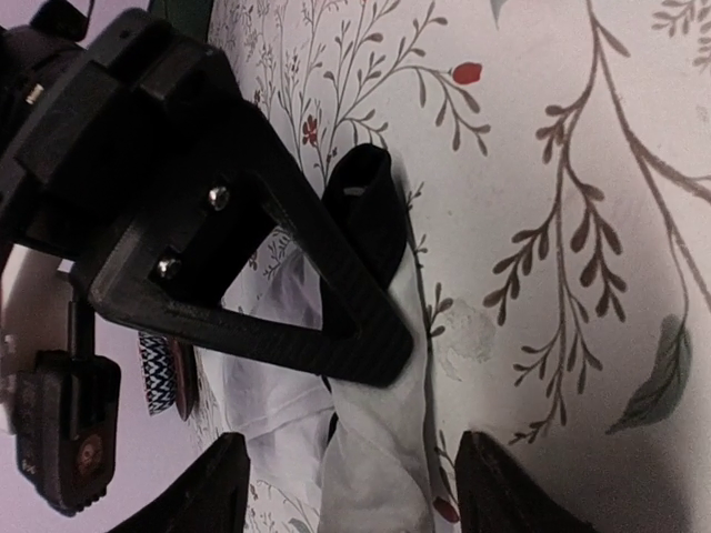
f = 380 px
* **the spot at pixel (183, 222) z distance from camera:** 8.4 centimeters
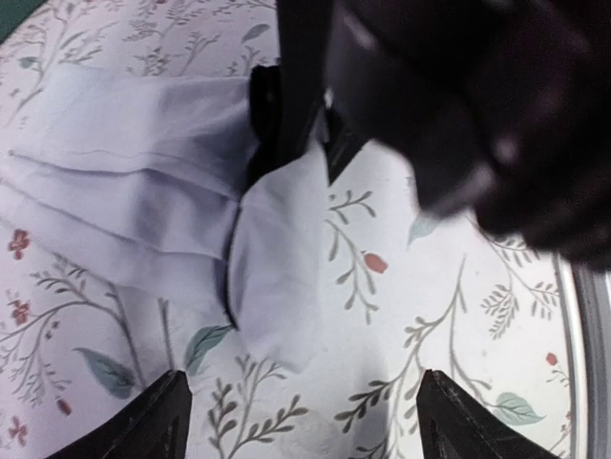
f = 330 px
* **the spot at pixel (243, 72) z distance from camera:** 16.7 centimeters
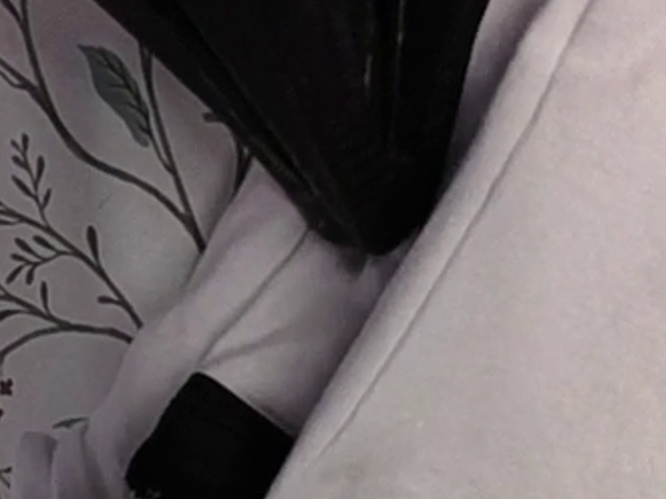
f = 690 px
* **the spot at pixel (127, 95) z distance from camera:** 13.6 centimeters
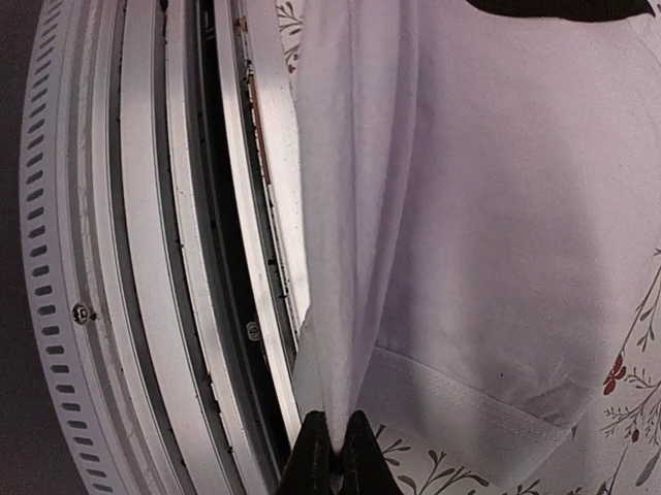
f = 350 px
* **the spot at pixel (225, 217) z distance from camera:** 15.7 centimeters
